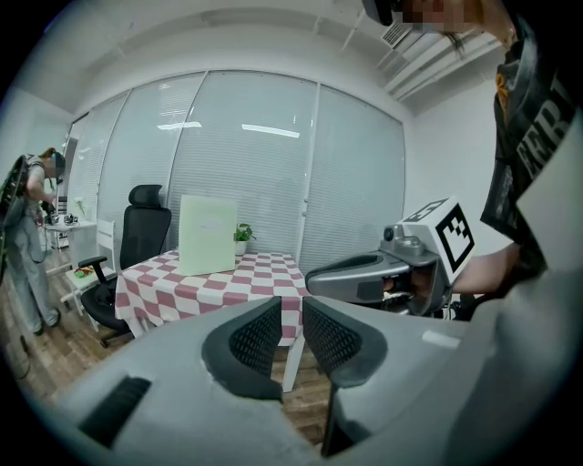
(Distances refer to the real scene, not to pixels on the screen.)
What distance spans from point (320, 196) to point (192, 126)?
4.054 ft

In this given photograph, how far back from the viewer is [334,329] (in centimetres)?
6.8

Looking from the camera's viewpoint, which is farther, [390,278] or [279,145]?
[279,145]

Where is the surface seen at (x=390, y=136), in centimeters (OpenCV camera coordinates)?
(109.8, -107.2, 116.7)

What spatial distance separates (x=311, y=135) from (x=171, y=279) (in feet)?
4.33

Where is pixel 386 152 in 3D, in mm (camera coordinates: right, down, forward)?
(996, -836, 1172)

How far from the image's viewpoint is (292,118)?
3.186 feet

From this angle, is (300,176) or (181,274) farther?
(300,176)

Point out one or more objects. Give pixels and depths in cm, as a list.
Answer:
- checkered table (263,273): 64.5 cm

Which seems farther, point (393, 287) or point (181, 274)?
point (181, 274)

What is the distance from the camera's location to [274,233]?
1052 millimetres

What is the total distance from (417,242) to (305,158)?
109.1 centimetres

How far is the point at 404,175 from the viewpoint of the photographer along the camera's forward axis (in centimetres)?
124.2

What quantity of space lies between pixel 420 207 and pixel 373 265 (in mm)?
1611

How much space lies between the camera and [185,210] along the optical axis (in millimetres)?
448

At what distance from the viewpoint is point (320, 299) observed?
3.93 inches

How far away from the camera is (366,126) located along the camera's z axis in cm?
110.3

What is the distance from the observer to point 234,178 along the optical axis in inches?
37.61
